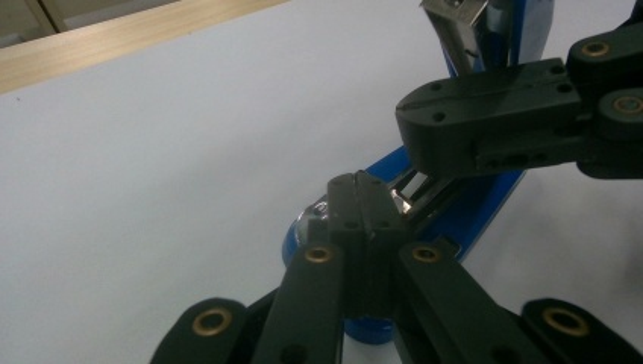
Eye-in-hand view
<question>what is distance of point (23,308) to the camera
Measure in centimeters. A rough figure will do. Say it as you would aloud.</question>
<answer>Twelve centimetres</answer>
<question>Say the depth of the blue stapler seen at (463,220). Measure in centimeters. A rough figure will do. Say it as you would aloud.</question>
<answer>Fourteen centimetres</answer>
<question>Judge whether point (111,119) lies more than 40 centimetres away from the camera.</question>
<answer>No</answer>
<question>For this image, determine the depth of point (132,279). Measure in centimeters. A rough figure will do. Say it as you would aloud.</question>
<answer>Twelve centimetres</answer>
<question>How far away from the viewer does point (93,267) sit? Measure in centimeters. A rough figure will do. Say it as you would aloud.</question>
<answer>Thirteen centimetres</answer>
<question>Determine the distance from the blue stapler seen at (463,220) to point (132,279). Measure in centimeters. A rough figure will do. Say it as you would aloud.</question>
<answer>Thirteen centimetres</answer>
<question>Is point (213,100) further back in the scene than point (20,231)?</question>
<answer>Yes</answer>
